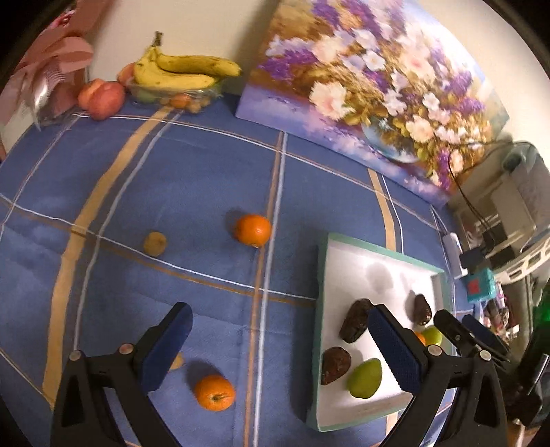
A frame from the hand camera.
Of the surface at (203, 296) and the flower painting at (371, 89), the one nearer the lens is the surface at (203, 296).
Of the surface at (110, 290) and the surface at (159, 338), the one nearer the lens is the surface at (159, 338).
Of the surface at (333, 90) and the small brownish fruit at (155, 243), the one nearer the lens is the small brownish fruit at (155, 243).
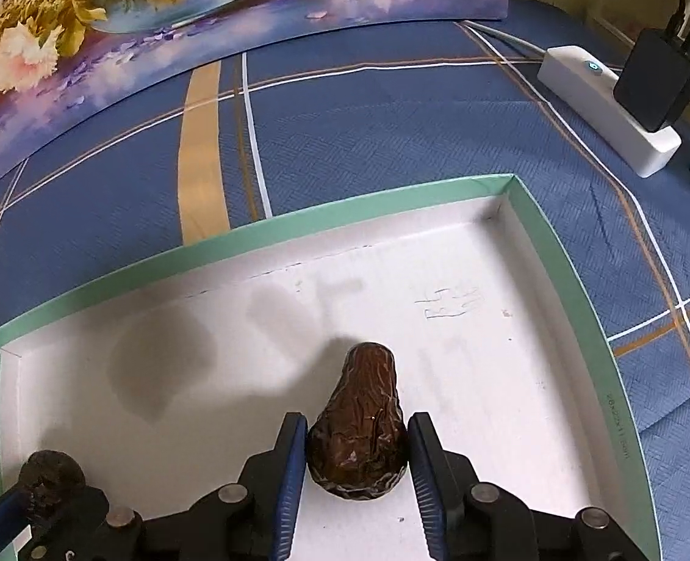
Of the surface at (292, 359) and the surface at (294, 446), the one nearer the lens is the surface at (294, 446).
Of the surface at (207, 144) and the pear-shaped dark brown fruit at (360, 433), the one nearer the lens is the pear-shaped dark brown fruit at (360, 433).
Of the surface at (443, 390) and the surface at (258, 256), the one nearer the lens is the surface at (443, 390).
